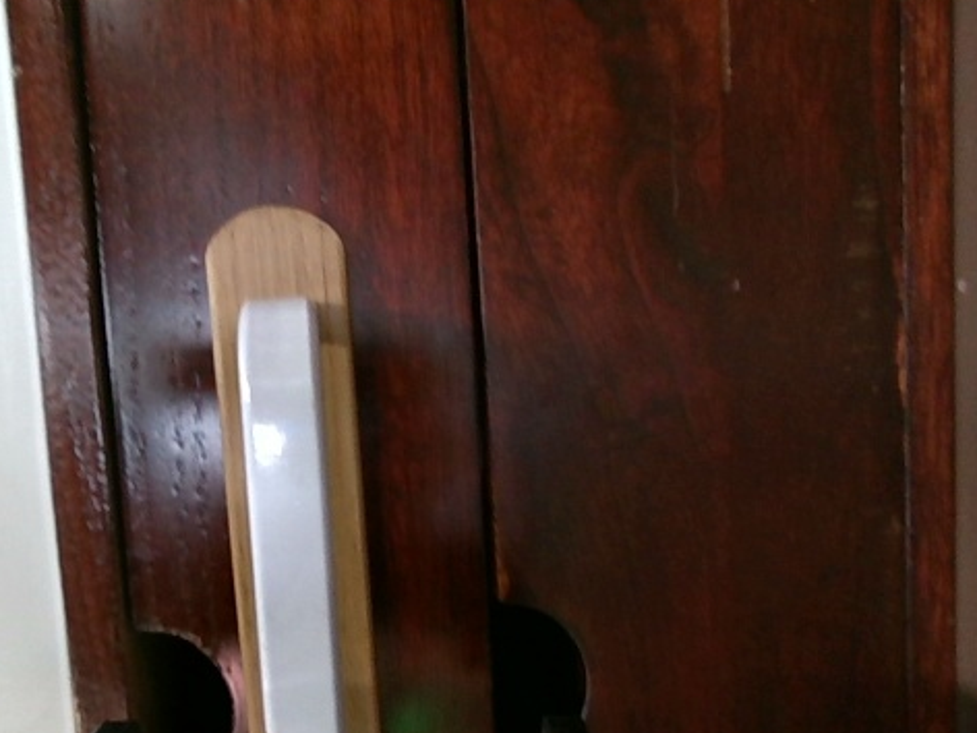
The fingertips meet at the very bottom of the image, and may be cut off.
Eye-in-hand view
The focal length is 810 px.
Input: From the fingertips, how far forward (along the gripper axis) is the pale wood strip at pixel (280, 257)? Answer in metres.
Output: 0.017 m in the pointing direction.
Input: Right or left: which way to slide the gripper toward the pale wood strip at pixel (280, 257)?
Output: Pretty sure it's left.
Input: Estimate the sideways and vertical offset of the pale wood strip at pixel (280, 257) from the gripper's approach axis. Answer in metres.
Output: The gripper should go 0.011 m left and 0.089 m up.
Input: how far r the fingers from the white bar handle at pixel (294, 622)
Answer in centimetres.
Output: About 2.9 cm.
